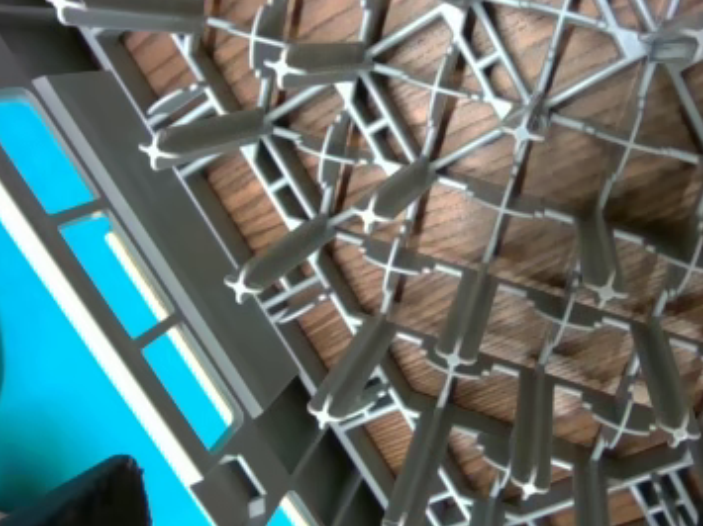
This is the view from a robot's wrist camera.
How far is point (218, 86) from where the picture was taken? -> Looks like 288 mm.
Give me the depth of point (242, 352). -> Point (242, 352) sits about 285 mm away.
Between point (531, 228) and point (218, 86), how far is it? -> That's roughly 150 mm.
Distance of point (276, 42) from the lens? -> Close to 255 mm.
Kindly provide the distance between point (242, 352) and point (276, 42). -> 130 mm
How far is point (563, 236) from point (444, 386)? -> My estimate is 91 mm.
